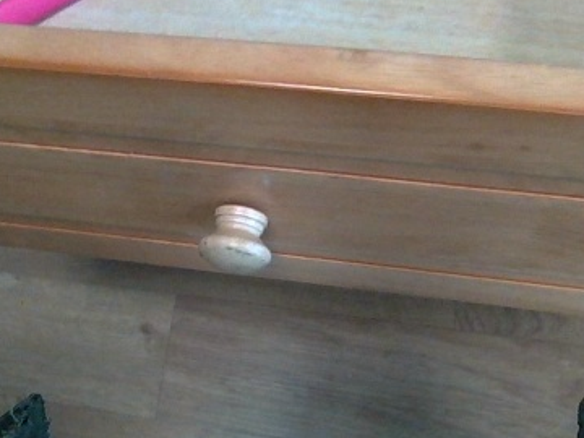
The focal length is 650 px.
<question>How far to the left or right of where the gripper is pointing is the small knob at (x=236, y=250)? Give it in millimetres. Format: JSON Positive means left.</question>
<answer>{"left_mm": 13}</answer>
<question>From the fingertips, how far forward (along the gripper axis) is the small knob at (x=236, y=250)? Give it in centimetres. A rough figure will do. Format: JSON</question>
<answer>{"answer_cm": 11}</answer>
